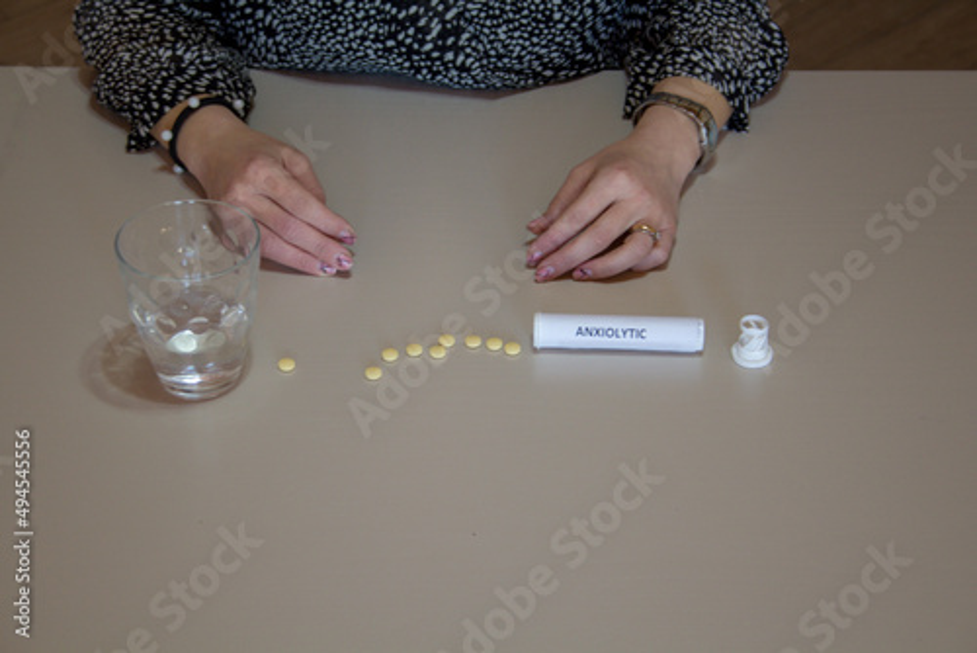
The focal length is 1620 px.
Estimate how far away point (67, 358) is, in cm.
103.0
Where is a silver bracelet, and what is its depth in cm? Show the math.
Location: (692, 114)
Opposite edges: (651, 94), (716, 141)
Size in pixels = sqrt((716 - 651)**2 + (141 - 94)**2) = 80 px
Physical size ~ 5.8 cm
Depth = focal length * physical size / size in pixels = 1620 * 5.8 / 80 = 117.5 cm
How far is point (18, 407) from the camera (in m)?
1.001
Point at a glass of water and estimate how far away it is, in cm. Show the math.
Location: (192, 292)
Opposite edges: (184, 200), (202, 397)
Size in pixels = sqrt((202 - 184)**2 + (397 - 200)**2) = 198 px
Physical size ~ 12.4 cm
Depth = focal length * physical size / size in pixels = 1620 * 12.4 / 198 = 101.5 cm
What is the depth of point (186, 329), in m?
1.013
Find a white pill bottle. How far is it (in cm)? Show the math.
Location: (618, 333)
Opposite edges: (534, 331), (704, 335)
Size in pixels = sqrt((704 - 534)**2 + (335 - 331)**2) = 170 px
Physical size ~ 10.8 cm
Depth = focal length * physical size / size in pixels = 1620 * 10.8 / 170 = 102.9 cm
